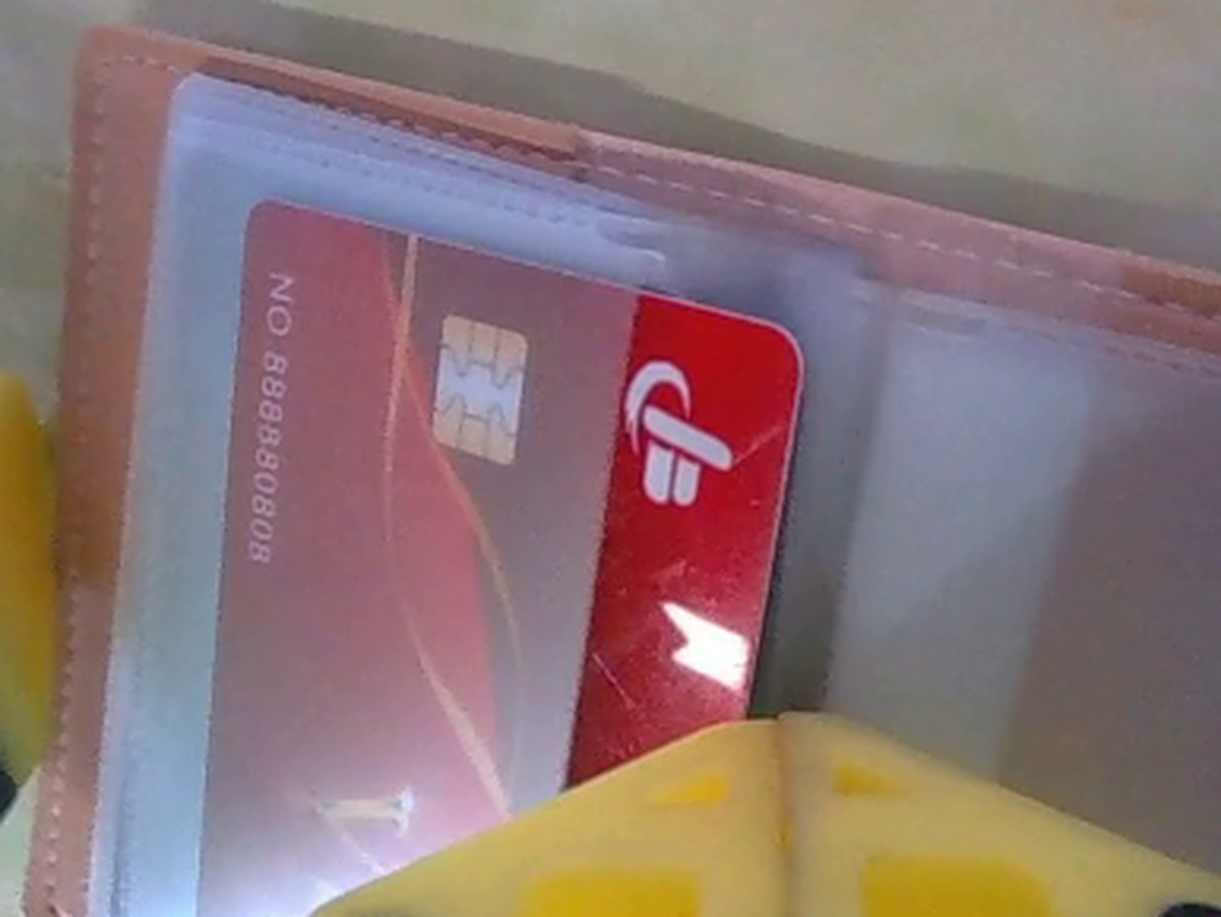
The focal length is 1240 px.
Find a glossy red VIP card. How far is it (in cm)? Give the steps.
Position in the image: (716, 374)
Opposite edges: (605, 536), (774, 560)
Apparent span = sqrt((774 - 605)**2 + (560 - 536)**2) = 171 px
Real span ~ 1.4 cm
Distance from the camera = focal length * real span / apparent span = 1240 * 1.4 / 171 = 10.2 cm
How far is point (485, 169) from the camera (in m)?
0.105
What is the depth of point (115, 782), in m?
0.129
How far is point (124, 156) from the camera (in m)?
0.129
